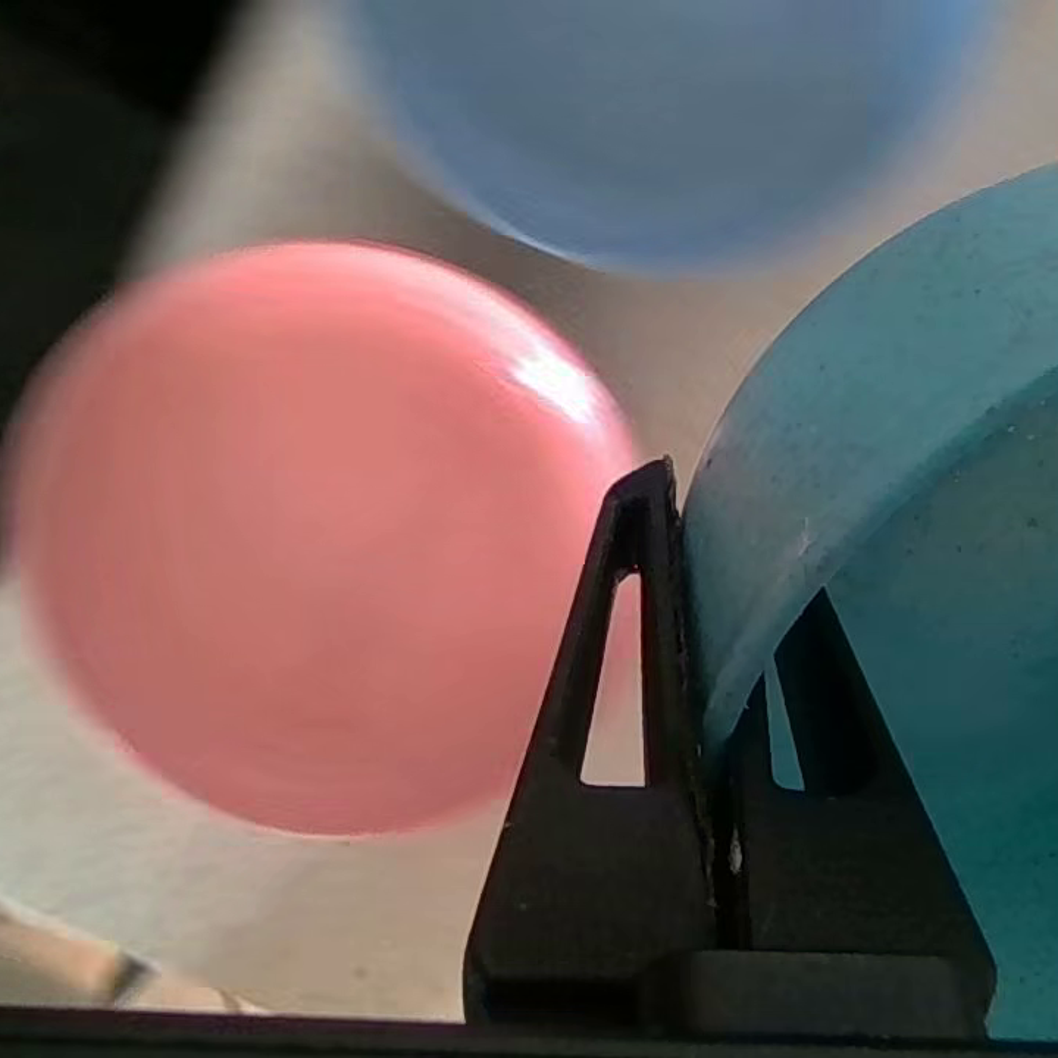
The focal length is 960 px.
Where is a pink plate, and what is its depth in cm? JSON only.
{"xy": [321, 443], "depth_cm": 31.4}
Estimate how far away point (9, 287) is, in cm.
30.9
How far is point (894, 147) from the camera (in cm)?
31.0
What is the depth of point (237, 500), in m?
0.315
